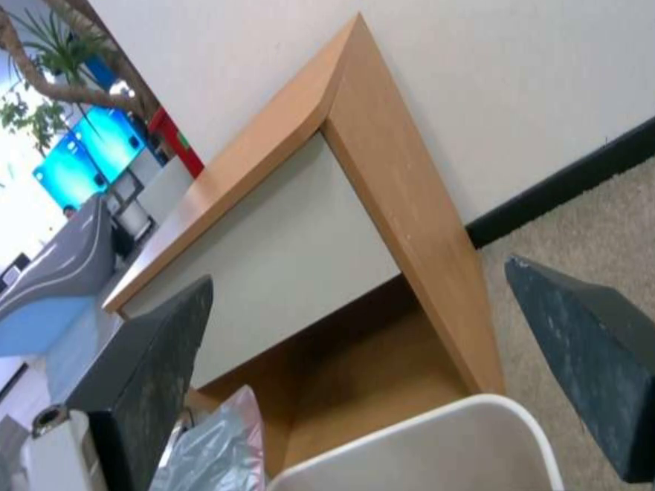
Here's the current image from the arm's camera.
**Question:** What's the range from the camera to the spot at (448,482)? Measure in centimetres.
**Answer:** 33 centimetres

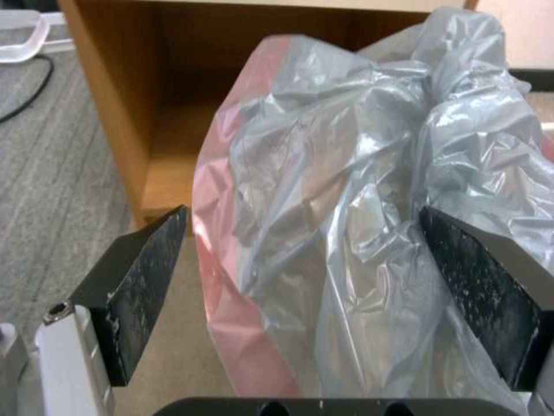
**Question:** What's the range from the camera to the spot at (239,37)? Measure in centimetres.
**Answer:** 56 centimetres

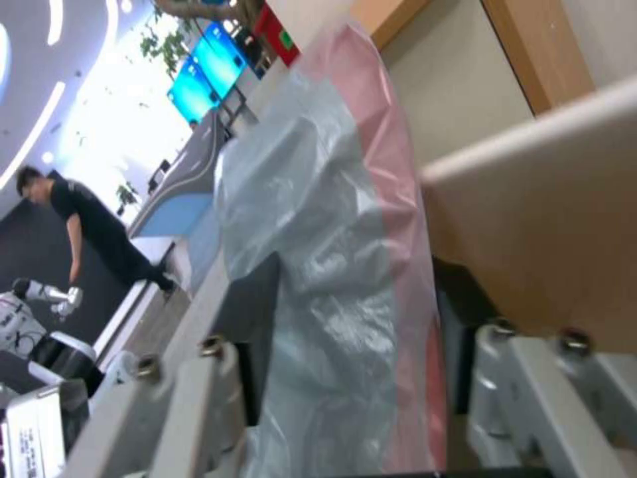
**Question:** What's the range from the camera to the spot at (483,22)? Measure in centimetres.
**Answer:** 26 centimetres

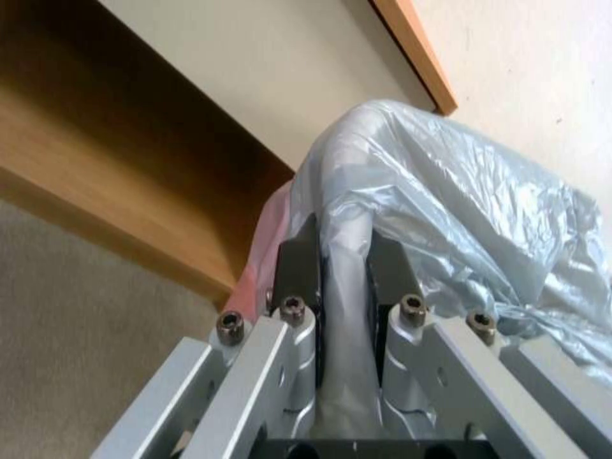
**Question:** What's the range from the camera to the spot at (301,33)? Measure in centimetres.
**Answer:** 26 centimetres

